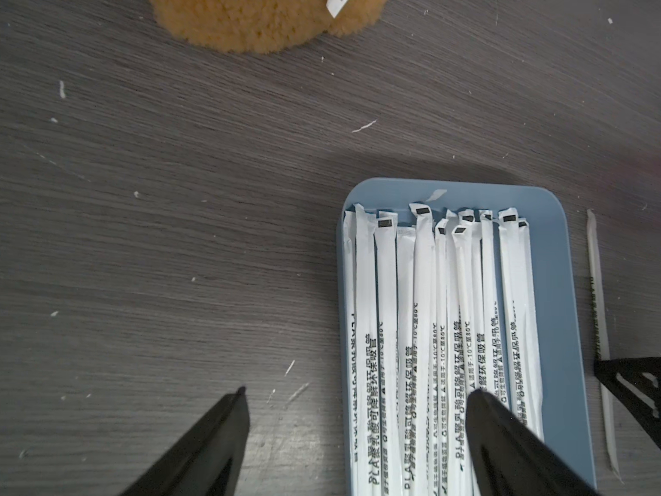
Prompt: For the tool to point directly at the brown teddy bear located at [231, 25], does it move up or down in the camera picture?
[a] up
[b] down
Response: [a]

Prompt: Along the gripper's forward direction, how far do the fingertips have left to the brown teddy bear located at [231, 25]?
[a] 6 inches
[b] 10 inches
Response: [a]

Prompt: Sideways distance, fingertips to the brown teddy bear located at [231, 25]?
[a] 3 inches left
[b] 3 inches right
Response: [a]

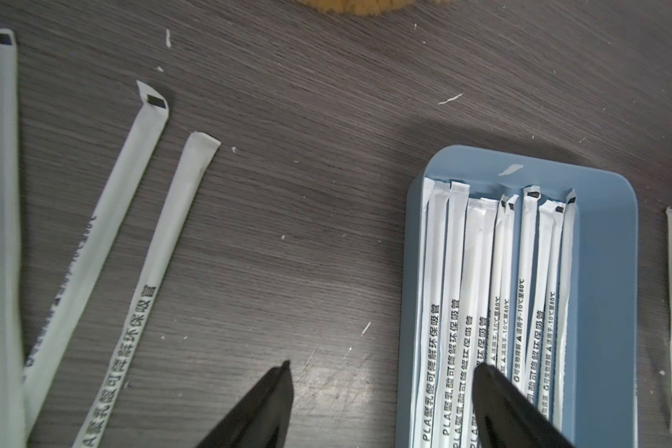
Prompt: For the tool to point directly at the storage box located at [598, 402], does it move up or down in the camera picture?
[a] down
[b] up
Response: [a]

Prompt: Along the gripper's forward direction, how far do the fingertips have left to the storage box located at [598, 402]?
[a] 1 inch
[b] 3 inches
Response: [b]

Prompt: Sideways distance, fingertips to the storage box located at [598, 402]?
[a] 7 inches right
[b] 7 inches left
Response: [a]

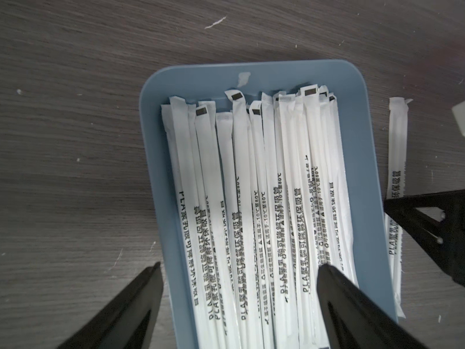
Prompt: For the tool to point directly at the storage box located at [197, 83], does it move up or down in the camera picture?
[a] up
[b] down
Response: [a]

Prompt: Along the gripper's forward direction, how far do the fingertips have left to the storage box located at [197, 83]?
[a] 3 inches
[b] 4 inches
[c] 6 inches
Response: [b]

Prompt: Sideways distance, fingertips to the storage box located at [197, 83]?
[a] 1 inch right
[b] 1 inch left
Response: [b]

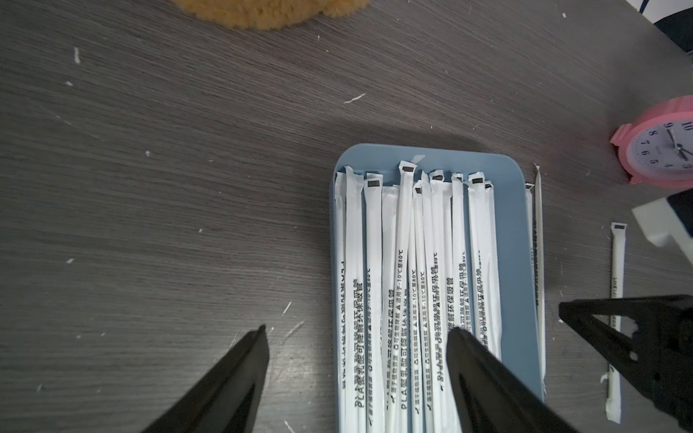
Prompt: For the tool to point directly at the brown teddy bear located at [244, 14], does it move up or down in the camera picture?
[a] down
[b] up
Response: [b]

Prompt: Along the gripper's forward direction, how far do the fingertips have left to the brown teddy bear located at [244, 14] in inches? Round it.
Response: 6 inches.

Prompt: Sideways distance, fingertips to the brown teddy bear located at [244, 14]?
[a] 3 inches left
[b] 3 inches right
Response: [a]

